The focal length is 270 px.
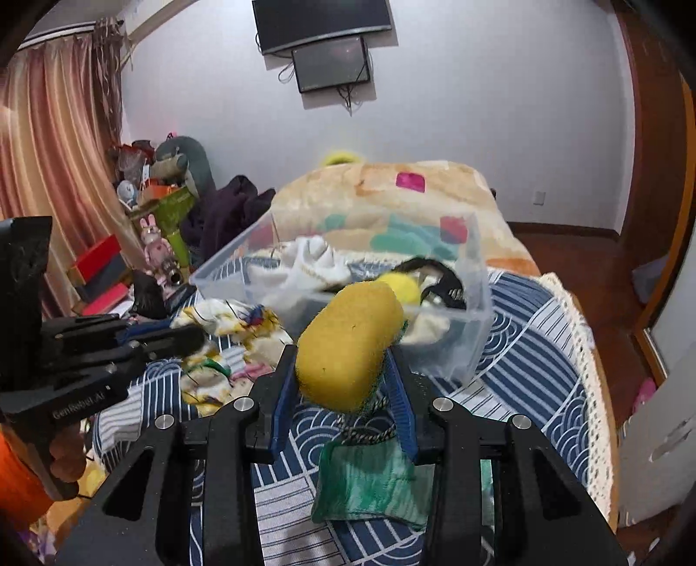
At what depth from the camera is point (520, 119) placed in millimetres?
1039

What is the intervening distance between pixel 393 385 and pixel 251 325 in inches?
4.01

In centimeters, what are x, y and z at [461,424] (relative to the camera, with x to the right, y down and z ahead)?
(3.5, 3.9, 6.5)

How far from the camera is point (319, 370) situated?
0.096 metres

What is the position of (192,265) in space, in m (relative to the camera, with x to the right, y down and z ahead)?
(-0.532, -0.086, 0.860)

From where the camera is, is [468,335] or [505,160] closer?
[468,335]

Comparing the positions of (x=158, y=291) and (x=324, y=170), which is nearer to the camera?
(x=158, y=291)

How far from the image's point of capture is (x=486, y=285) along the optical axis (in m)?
0.159

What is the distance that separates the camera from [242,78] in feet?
3.799

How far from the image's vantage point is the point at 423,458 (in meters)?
0.062

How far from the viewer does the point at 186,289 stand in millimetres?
706

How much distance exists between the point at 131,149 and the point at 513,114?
248.6 cm

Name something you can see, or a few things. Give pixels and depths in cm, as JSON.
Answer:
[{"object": "yellow sponge", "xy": [348, 348], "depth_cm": 10.3}, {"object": "green cloth", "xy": [370, 483], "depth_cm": 12.1}]

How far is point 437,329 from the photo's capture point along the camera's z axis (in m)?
0.157

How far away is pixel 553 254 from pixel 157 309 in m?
1.937

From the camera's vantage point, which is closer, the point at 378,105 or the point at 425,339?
the point at 425,339

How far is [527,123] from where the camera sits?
3.422 ft

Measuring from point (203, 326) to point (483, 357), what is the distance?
214 mm
